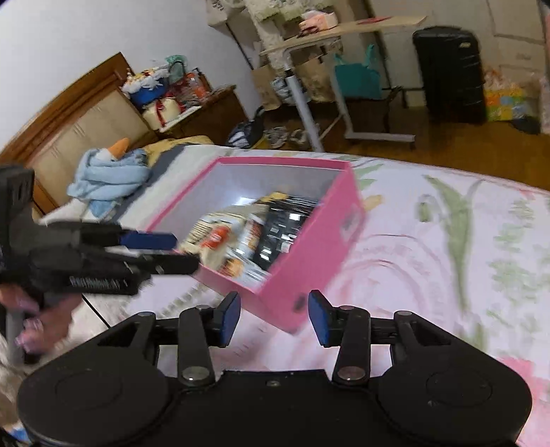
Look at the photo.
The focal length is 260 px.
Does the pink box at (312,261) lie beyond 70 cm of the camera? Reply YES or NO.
NO.
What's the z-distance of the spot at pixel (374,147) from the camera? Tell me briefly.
It's roughly 123.7 cm from the lens.
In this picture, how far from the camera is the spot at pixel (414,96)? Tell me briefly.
133.0 cm, roughly.
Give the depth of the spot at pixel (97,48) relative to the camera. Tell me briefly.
It's 94.9 cm away.
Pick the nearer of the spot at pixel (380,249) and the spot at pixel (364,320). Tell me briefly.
The spot at pixel (364,320) is closer.
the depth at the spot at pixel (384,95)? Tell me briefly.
I'd say 131.0 cm.
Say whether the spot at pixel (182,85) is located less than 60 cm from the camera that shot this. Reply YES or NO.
NO.
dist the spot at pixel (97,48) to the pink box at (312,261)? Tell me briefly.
They're about 158.6 cm apart.
